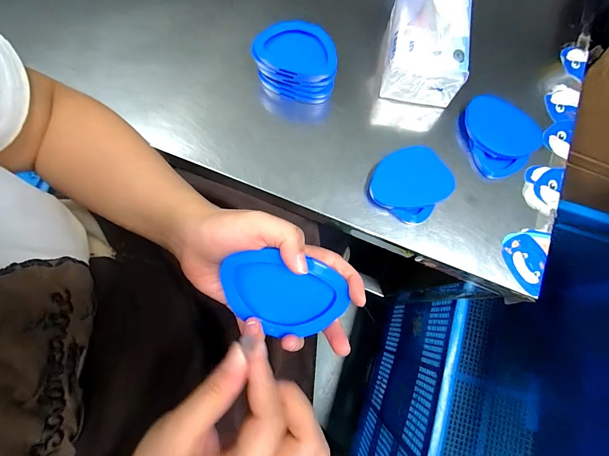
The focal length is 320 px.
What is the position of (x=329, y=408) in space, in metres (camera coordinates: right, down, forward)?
(0.078, 0.561, 0.980)

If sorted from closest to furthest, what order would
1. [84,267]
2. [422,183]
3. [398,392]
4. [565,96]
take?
[84,267] → [422,183] → [565,96] → [398,392]

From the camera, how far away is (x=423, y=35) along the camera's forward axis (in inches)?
13.98

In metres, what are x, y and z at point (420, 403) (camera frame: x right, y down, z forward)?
(0.241, 0.364, 0.655)

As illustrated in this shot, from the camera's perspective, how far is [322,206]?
376 millimetres

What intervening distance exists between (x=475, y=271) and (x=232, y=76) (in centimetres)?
38.5

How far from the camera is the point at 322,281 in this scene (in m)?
0.240

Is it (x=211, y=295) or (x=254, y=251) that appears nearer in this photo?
(x=254, y=251)

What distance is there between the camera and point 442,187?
36.2 cm

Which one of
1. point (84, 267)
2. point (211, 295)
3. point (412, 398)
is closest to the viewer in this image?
point (84, 267)

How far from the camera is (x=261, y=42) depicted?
380mm

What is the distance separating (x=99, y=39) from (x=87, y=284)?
1.263ft

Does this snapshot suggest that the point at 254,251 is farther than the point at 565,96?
No

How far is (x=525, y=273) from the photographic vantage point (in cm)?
35.8

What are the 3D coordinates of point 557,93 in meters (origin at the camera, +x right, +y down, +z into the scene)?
(0.336, -0.180, 0.421)

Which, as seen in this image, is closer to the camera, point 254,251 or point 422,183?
point 254,251

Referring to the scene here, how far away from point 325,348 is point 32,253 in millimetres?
911

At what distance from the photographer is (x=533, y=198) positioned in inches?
15.07

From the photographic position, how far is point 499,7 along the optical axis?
159.4cm

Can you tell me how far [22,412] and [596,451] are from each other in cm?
117.5

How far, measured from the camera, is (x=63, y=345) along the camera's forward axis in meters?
0.200

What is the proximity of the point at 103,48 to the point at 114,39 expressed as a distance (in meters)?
0.020

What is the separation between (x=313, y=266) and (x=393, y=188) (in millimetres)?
187
